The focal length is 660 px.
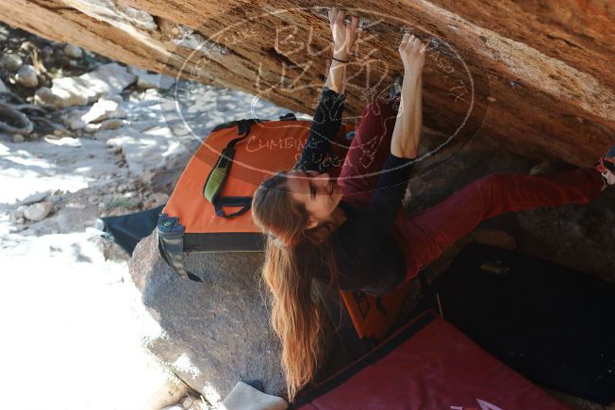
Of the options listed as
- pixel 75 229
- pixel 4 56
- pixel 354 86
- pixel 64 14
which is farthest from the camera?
pixel 4 56

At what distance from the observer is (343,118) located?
11.5ft

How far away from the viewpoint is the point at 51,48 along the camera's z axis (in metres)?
8.73

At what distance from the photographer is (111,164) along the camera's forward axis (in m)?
5.93

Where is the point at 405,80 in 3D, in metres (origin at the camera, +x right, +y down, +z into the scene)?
(0.32, -0.41, 2.13)

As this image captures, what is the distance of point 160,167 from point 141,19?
74.4 inches

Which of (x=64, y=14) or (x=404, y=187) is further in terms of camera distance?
(x=64, y=14)

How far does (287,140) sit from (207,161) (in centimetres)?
42

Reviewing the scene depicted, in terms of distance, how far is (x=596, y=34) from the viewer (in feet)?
5.01

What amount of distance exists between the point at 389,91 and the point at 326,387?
50.9 inches

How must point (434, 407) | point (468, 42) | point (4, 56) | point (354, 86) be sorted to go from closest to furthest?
1. point (468, 42)
2. point (434, 407)
3. point (354, 86)
4. point (4, 56)

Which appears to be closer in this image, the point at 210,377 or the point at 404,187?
the point at 404,187

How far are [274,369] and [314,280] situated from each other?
1.72 ft

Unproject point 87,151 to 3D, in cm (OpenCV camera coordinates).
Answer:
(-215, -53, 647)

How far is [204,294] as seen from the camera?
127 inches

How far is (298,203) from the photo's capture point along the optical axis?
2.33 meters

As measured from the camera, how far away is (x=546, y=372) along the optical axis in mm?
2811

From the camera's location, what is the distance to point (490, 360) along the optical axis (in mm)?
2853

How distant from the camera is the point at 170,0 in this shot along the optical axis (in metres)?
2.82

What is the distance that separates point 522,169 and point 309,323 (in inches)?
67.7

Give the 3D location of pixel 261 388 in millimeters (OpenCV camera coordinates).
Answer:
(-202, 815, 2934)

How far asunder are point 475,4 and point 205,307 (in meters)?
2.08
